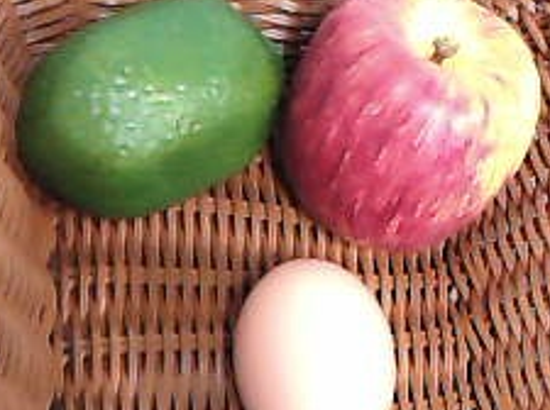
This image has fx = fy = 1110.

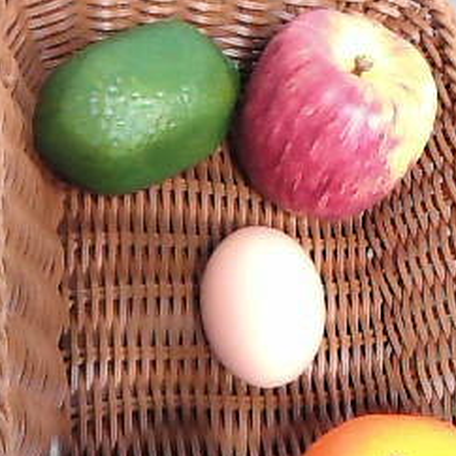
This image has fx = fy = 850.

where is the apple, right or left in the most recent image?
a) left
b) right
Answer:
b
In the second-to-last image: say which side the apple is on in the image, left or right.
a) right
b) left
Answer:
a
